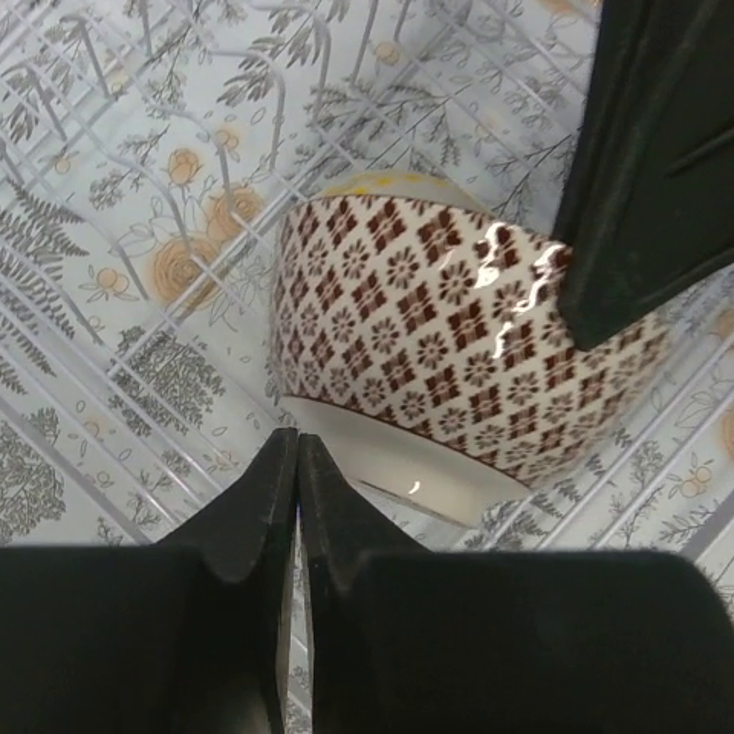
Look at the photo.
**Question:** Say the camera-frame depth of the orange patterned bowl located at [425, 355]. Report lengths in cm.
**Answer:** 13.1 centimetres, roughly.

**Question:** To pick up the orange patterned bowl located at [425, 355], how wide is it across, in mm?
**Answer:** Maybe 92 millimetres.

